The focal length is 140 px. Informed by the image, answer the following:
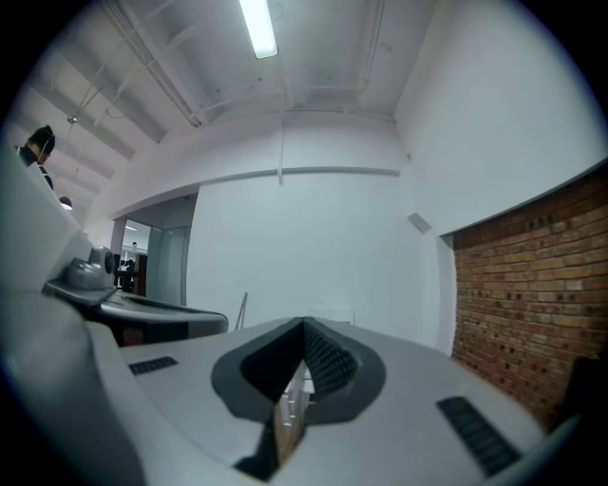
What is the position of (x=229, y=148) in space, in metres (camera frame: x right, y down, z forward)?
(-0.918, -1.168, 1.428)

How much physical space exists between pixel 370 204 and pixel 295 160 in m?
0.850

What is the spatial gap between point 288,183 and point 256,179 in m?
0.354

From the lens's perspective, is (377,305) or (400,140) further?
(400,140)

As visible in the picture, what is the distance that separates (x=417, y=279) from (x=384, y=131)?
171.7 centimetres

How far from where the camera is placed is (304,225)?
4.105ft

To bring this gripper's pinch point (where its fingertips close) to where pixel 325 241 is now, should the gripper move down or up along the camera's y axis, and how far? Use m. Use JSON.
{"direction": "up", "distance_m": 0.082}

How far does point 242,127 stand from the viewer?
1481 millimetres

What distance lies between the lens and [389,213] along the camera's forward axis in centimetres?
122.9

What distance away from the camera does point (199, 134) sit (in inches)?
61.26

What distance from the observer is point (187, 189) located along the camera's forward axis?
1.463m

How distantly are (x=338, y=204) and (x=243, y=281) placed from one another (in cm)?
110.2

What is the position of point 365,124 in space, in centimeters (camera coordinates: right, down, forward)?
(72.6, -146.4, 137.3)

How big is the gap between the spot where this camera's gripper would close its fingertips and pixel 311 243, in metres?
1.116

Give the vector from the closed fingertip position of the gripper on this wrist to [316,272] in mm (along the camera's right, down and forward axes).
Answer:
(101, 178, 1065)

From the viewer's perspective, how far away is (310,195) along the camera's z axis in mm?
1300

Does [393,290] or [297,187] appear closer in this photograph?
[393,290]

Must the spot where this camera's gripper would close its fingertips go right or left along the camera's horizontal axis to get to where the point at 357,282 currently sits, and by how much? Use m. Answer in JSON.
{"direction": "right", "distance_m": 0.439}

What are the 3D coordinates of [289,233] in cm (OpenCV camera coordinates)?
(-14.2, -9.7, 124.7)

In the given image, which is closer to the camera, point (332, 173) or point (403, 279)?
point (403, 279)

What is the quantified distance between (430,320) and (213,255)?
2.121m

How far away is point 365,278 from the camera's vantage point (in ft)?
3.724

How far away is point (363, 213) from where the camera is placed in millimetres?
1241

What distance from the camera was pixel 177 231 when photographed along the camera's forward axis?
3305 millimetres

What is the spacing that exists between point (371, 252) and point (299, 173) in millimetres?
1025
